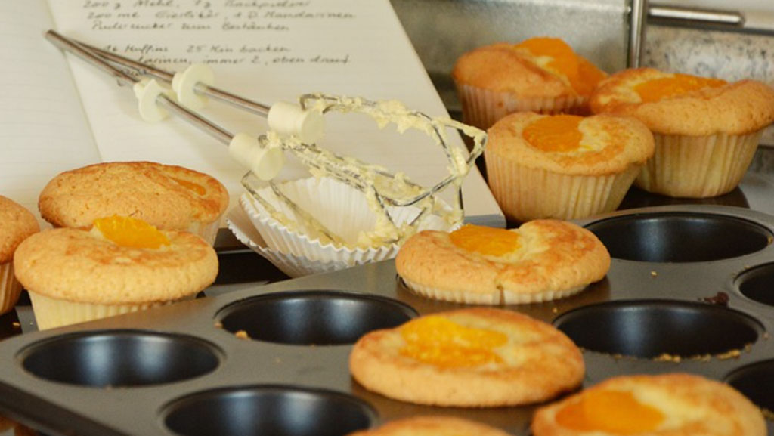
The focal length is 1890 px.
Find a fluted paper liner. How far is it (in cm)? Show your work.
Position in the image: (332, 216)
Opposite edges: (243, 208), (451, 228)
Apparent size = sqrt((451 - 243)^2 + (228 - 208)^2) = 209 px
Physical size ≈ 8.7 cm
Depth = focal length * physical size / apparent size = 1890 * 8.7 / 209 = 78.7 cm
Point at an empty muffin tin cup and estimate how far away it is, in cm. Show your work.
Position in the image: (659, 329)
Opposite edges: (554, 324), (762, 332)
Apparent size = sqrt((762 - 554)^2 + (332 - 324)^2) = 208 px
Physical size ≈ 7.2 cm
Depth = focal length * physical size / apparent size = 1890 * 7.2 / 208 = 65.4 cm
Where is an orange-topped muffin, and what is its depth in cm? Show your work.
Position in the image: (468, 360)
Opposite edges: (349, 360), (581, 360)
Apparent size = 581 - 349 = 232 px
Physical size ≈ 7.1 cm
Depth = focal length * physical size / apparent size = 1890 * 7.1 / 232 = 57.8 cm
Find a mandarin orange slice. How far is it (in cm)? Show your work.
Position in the image: (450, 343)
Opposite edges: (400, 335), (504, 344)
Apparent size = sqrt((504 - 400)^2 + (344 - 335)^2) = 104 px
Physical size ≈ 3.2 cm
Depth = focal length * physical size / apparent size = 1890 * 3.2 / 104 = 58.2 cm
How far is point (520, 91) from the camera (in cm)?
92.0
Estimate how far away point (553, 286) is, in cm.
65.6
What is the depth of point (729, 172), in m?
0.853
